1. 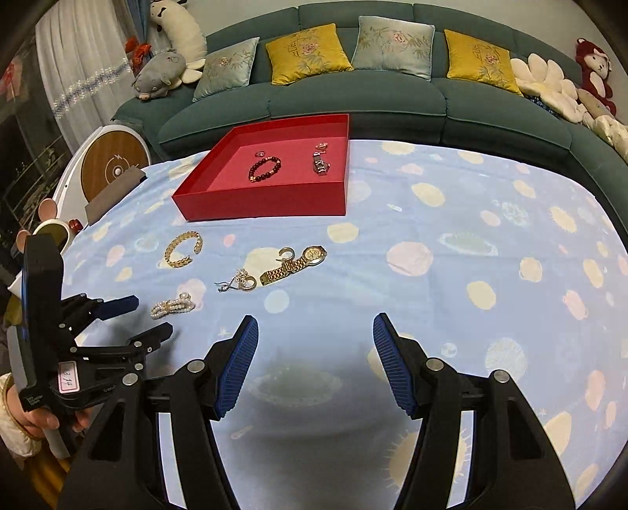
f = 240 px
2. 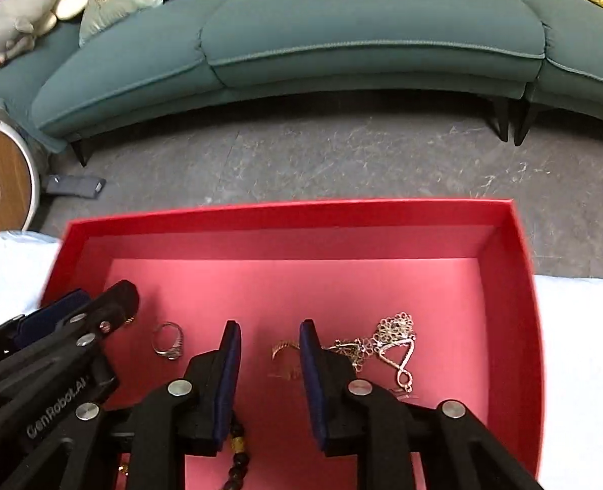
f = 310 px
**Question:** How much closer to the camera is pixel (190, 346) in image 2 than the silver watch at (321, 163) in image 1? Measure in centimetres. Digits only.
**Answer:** 18.7

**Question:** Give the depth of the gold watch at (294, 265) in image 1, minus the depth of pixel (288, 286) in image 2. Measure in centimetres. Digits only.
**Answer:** 8.4

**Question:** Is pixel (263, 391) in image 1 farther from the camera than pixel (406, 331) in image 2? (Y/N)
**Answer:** Y

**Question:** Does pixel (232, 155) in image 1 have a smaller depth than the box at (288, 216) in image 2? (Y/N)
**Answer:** N

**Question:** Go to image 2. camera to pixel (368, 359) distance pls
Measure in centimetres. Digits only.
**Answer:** 13.6

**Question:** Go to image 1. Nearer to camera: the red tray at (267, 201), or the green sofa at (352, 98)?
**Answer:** red tray

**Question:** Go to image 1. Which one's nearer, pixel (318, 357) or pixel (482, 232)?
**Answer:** pixel (318, 357)

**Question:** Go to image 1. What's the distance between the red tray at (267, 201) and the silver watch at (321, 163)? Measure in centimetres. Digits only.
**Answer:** 11.5

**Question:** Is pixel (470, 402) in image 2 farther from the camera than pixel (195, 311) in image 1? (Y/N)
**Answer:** N

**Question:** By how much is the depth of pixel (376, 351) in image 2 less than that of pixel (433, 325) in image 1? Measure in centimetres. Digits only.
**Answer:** 4.5

